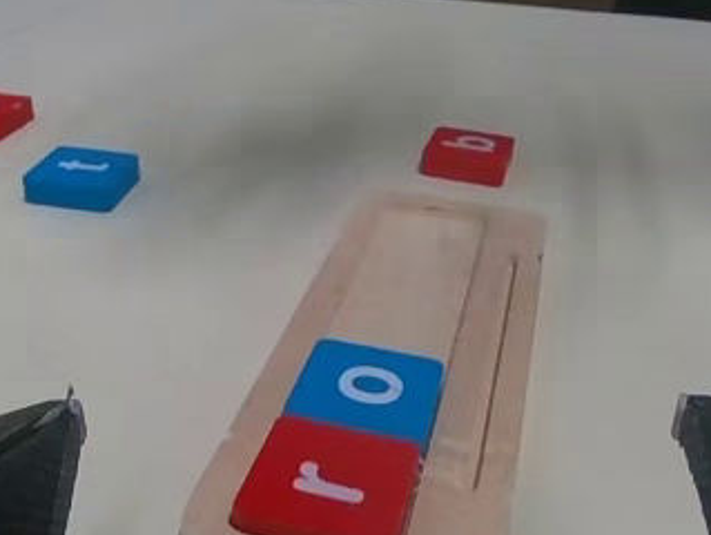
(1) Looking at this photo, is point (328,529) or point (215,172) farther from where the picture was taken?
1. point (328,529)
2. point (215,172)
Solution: 2
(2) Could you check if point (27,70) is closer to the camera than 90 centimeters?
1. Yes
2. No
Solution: 1
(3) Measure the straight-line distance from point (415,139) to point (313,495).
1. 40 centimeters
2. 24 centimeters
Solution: 2
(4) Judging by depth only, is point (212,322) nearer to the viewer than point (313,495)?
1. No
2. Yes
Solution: 1
